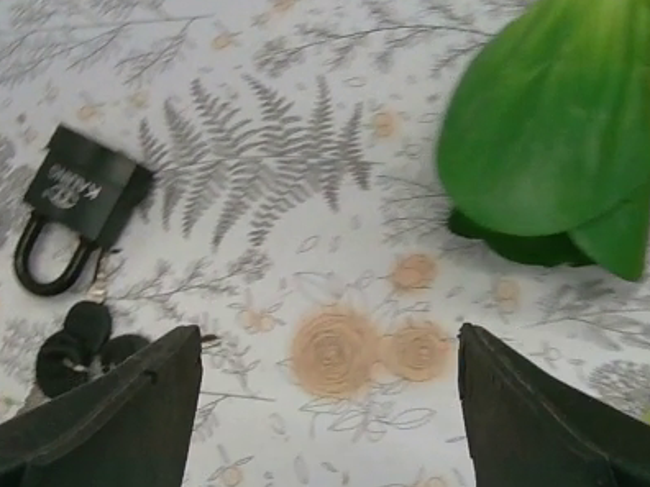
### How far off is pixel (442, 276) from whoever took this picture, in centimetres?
roughly 31.6 centimetres

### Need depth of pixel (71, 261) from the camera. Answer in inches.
roughly 13.3 inches

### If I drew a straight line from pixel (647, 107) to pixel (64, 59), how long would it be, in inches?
roughly 12.5 inches

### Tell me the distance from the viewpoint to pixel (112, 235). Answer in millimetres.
roughly 342 millimetres

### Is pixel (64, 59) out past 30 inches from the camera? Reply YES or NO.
NO

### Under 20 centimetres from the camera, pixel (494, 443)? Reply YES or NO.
YES

